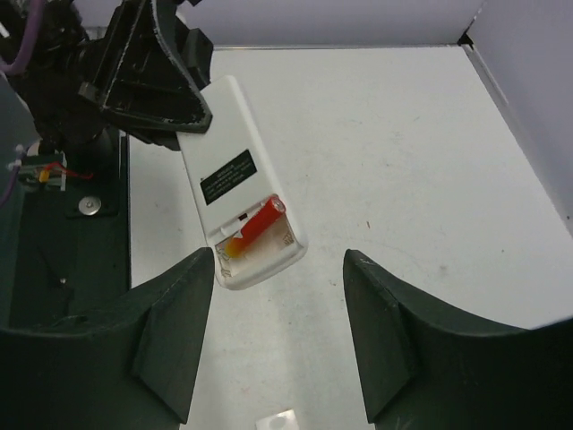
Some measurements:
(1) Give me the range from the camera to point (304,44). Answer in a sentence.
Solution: Point (304,44) has a depth from the camera of 30.0 in.
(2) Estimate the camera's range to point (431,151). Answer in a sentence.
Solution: The range from the camera to point (431,151) is 24.7 in.
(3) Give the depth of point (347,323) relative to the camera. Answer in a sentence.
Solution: Measured from the camera, point (347,323) is 18.4 in away.
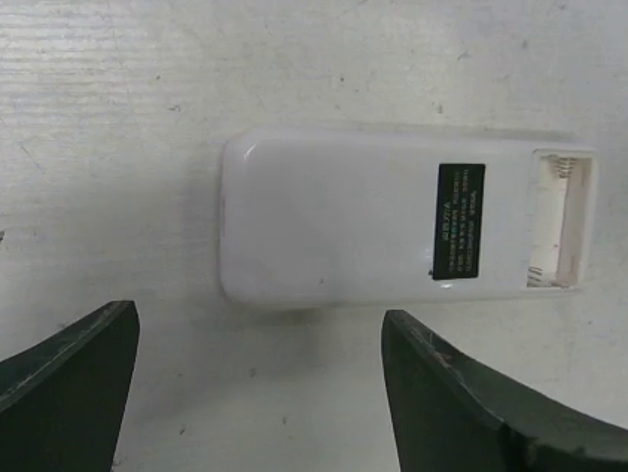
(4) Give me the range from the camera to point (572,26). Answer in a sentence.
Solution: Point (572,26) has a depth from the camera of 8.5 in.
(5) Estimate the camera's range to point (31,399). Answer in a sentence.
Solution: The range from the camera to point (31,399) is 3.4 in.
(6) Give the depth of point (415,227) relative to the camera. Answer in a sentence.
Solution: Measured from the camera, point (415,227) is 7.2 in away.
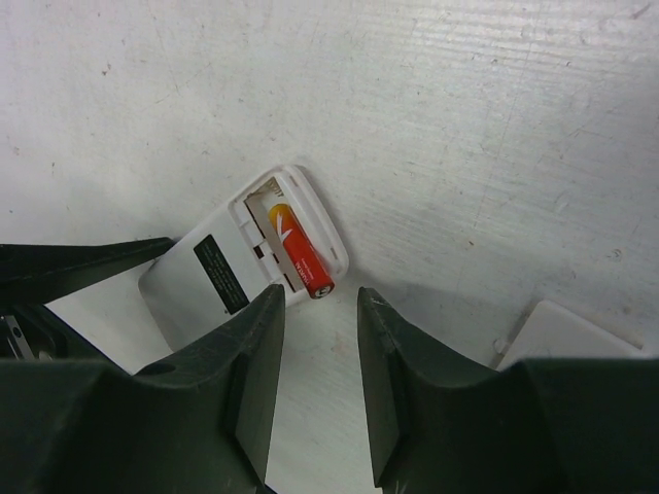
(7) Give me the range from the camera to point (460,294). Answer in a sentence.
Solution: Point (460,294) has a depth from the camera of 5.8 in.
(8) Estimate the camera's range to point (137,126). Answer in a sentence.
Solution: The range from the camera to point (137,126) is 8.7 in.
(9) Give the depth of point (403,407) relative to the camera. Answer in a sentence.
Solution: Measured from the camera, point (403,407) is 2.6 in away.
